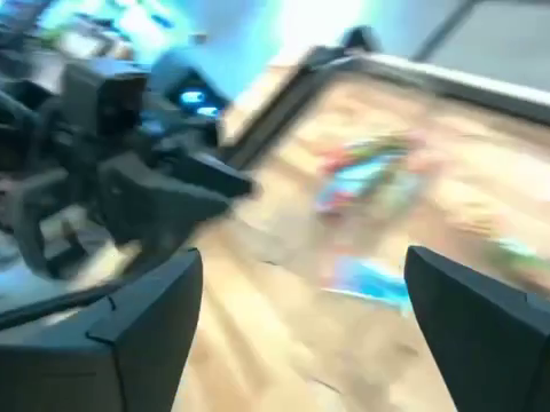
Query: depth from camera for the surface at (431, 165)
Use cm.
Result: Its depth is about 45.3 cm.
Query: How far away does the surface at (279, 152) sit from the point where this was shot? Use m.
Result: Roughly 0.622 m from the viewpoint.
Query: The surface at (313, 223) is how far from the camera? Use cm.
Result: The surface at (313, 223) sits about 51.1 cm away.
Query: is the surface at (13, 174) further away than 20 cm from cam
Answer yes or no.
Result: Yes
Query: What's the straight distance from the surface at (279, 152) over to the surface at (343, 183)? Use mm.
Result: Somewhere around 152 mm.
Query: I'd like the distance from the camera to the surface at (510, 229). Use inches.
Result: It's roughly 14.6 in from the lens.
